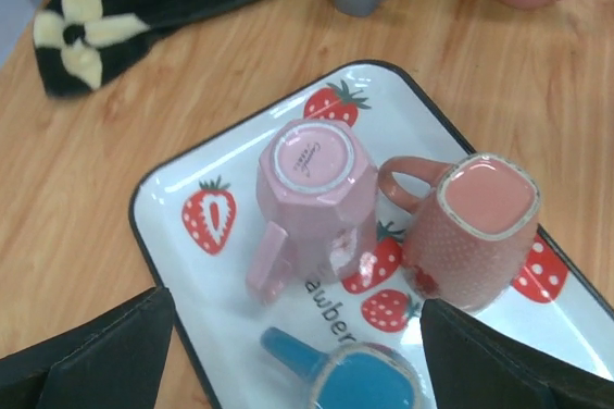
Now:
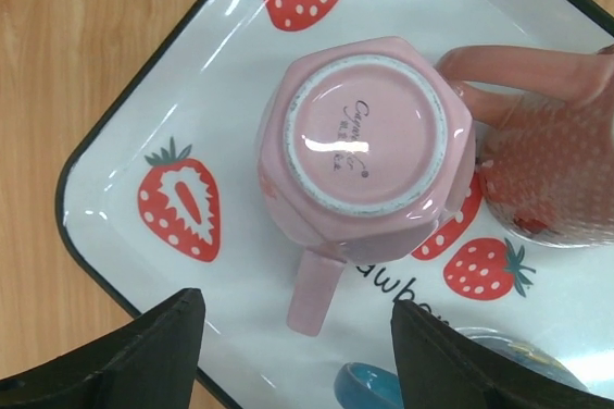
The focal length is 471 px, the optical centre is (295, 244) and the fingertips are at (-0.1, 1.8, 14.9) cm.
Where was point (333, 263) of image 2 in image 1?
[281, 231]
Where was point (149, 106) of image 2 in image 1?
[212, 153]
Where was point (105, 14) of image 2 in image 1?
[210, 103]
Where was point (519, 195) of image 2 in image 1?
[417, 259]
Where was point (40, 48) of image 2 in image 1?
[165, 110]
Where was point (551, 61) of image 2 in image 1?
[426, 162]
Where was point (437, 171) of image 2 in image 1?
[342, 182]
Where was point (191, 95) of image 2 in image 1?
[240, 155]
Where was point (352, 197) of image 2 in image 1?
[297, 182]
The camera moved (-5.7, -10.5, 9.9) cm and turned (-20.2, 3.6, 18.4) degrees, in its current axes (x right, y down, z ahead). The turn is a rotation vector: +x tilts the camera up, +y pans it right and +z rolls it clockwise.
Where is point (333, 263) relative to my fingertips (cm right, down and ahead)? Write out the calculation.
In image 1: (281, 231)
Lens distortion: small
With the camera's turn undone = (281, 231) rotated by (20.2, -3.6, -18.4) degrees = (218, 69)
Shift in y = 69 - 263 = -194 px
Pixels from centre = 69 - 244 = -175 px
Depth = (focal length * move down - pixels from centre * move ahead) / shift = (471 * (-10.5) - (-175) * 9.9) / (-194) = (-4945.5 - (-1732.5)) / (-194) = -3213 / (-194) = 16.6 cm
Right of the camera = (x - centre x) * depth / focal length = (333 - 295) * 16.6 / 471 = 1.3 cm
Down from the camera = (y - centre y) * depth / focal length = (263 - 244) * 16.6 / 471 = 0.7 cm
From the fingertips = (right, down, depth) - fingertips = (1.3, 0.7, 16.6) - (-0.1, 1.8, 14.9) = (1.4, -1.1, 1.7) cm
Between the fingers? no
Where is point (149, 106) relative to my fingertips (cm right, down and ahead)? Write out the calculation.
In image 1: (212, 153)
Lens distortion: small
With the camera's turn undone = (212, 153) rotated by (20.2, -3.6, -18.4) degrees = (110, 3)
Shift in y = 3 - 106 = -103 px
Pixels from centre = 3 - 244 = -241 px
Depth = (focal length * move down - pixels from centre * move ahead) / shift = (471 * (-10.5) - (-241) * 9.9) / (-103) = (-4945.5 - (-2385.9)) / (-103) = -2559.6 / (-103) = 24.9 cm
Right of the camera = (x - centre x) * depth / focal length = (149 - 295) * 24.9 / 471 = -7.7 cm
Down from the camera = (y - centre y) * depth / focal length = (106 - 244) * 24.9 / 471 = -7.3 cm
From the fingertips = (right, down, depth) - fingertips = (-7.7, -7.3, 24.9) - (-0.1, 1.8, 14.9) = (-7.6, -9.1, 10.0) cm
Between the fingers? no
